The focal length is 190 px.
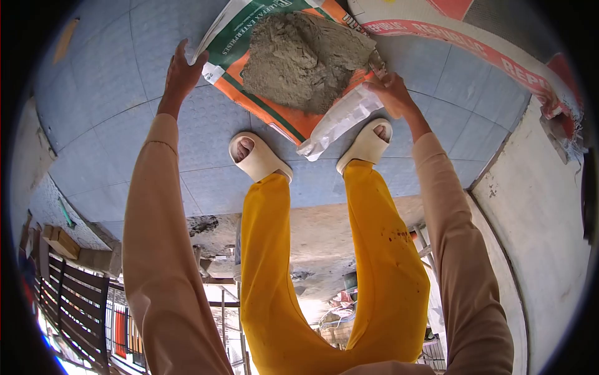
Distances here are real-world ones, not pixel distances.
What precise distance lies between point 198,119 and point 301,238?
110.6 centimetres

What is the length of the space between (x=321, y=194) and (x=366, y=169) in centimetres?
30.3

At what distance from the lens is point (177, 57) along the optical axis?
213 millimetres

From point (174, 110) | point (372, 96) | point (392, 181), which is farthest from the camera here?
point (392, 181)

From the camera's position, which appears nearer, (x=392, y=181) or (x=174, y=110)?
(x=174, y=110)

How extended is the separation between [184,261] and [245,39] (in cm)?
42.4

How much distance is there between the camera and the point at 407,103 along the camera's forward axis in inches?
12.45

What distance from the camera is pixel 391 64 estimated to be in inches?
15.36

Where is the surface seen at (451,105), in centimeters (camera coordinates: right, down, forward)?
(57.7, -35.2, 51.1)

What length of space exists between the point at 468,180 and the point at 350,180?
1171 mm

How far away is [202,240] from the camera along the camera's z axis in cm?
115.9

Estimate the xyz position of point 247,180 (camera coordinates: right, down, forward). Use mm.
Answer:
(-214, -60, 712)

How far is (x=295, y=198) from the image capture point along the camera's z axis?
83.1 cm

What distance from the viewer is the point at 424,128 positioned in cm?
31.0

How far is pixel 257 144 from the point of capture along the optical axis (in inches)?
20.82

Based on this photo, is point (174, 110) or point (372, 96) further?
point (372, 96)

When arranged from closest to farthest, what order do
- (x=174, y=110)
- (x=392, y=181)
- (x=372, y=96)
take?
(x=174, y=110) < (x=372, y=96) < (x=392, y=181)

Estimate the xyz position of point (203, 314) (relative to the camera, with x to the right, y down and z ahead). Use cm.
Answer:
(-11.4, 13.5, 16.7)

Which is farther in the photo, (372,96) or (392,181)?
(392,181)

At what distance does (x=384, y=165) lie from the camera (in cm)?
74.5

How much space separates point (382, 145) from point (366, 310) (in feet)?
1.60

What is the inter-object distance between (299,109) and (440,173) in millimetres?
365

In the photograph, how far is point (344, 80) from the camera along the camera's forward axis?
420 mm
